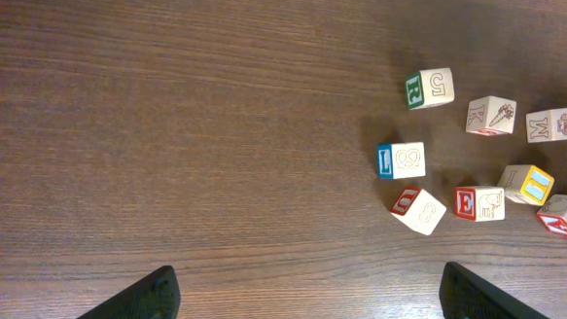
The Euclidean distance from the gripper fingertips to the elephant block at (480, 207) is 9.7 inches.
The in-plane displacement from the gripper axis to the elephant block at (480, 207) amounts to 6.1 inches right and 3.3 inches down.
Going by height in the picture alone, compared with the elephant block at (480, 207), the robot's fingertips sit lower.
